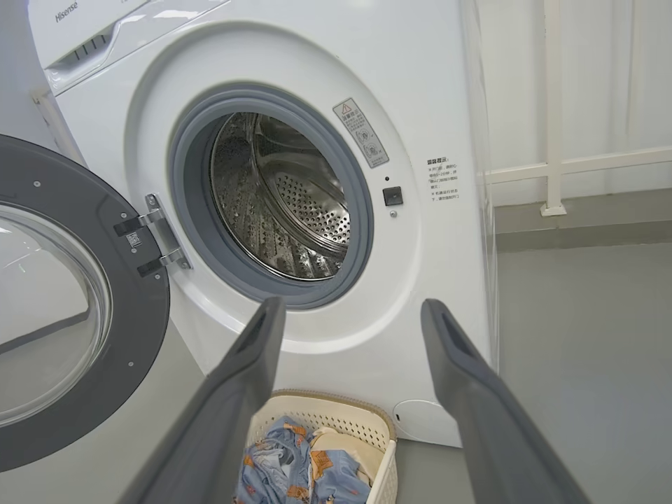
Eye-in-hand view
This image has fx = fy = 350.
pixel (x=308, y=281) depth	0.573 m
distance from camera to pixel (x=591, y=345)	0.697 m
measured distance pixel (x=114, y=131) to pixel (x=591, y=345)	0.961 m
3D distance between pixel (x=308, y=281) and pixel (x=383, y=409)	0.252 m
